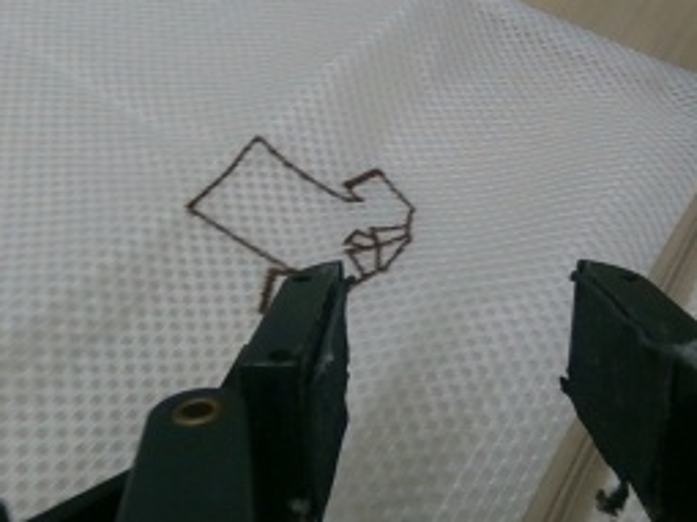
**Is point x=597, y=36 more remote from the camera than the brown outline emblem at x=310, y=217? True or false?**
true

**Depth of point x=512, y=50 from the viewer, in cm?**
23.2 centimeters

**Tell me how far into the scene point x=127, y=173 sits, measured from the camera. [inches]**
7.3 inches

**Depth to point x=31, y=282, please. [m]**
0.162 meters

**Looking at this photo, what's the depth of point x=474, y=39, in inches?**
9.2 inches

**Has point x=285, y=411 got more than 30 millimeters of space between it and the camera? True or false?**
true

